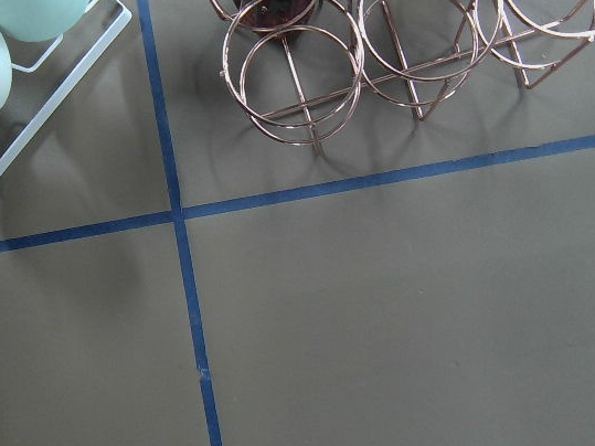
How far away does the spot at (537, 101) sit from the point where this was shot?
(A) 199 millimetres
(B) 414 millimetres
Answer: B
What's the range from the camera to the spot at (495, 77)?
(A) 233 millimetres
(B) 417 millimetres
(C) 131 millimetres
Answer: B
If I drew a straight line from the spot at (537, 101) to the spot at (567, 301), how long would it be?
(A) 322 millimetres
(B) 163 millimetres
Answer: B
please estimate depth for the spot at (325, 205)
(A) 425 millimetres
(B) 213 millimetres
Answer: A
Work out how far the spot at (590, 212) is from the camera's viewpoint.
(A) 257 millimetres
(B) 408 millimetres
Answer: B
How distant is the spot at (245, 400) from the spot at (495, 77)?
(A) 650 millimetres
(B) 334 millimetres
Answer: B
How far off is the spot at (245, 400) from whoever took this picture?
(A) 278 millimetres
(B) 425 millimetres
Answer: B
